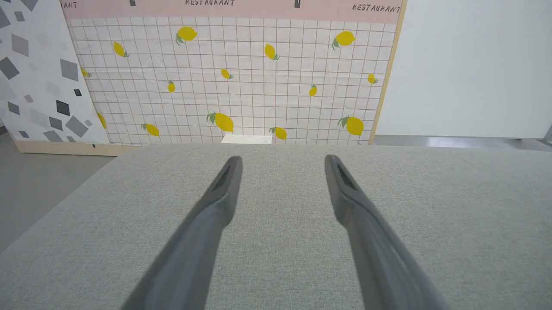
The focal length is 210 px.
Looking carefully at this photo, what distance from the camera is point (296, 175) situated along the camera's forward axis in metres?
0.335

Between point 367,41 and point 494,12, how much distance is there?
0.655 m

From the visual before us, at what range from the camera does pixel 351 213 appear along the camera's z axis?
7.4 cm

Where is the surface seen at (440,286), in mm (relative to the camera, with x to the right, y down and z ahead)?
(152, 131, 186)

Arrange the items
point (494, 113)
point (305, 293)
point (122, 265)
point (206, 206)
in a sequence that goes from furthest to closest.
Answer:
point (494, 113)
point (122, 265)
point (305, 293)
point (206, 206)

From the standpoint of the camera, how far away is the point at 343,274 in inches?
7.77

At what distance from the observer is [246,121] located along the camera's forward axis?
0.928m

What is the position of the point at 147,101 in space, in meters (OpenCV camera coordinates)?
(-0.554, -0.197, 0.891)

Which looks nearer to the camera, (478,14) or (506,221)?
(506,221)

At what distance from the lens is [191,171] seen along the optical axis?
348mm

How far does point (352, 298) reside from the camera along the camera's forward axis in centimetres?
18.0

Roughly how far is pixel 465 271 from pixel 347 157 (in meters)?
0.226

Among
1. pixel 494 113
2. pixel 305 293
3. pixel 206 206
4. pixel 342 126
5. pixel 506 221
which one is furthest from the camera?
pixel 494 113

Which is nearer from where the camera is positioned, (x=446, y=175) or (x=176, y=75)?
(x=446, y=175)

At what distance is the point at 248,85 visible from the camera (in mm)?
852

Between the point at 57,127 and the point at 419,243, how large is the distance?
1432mm

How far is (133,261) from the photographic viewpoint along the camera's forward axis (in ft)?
0.688

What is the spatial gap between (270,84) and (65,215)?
72.4 cm

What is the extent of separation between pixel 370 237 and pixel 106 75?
1105mm

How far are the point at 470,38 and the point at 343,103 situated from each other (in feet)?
2.202

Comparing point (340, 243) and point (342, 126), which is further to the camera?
point (342, 126)

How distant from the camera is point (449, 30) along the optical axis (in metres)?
0.895

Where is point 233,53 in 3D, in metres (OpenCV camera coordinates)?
(-0.160, -0.355, 0.793)
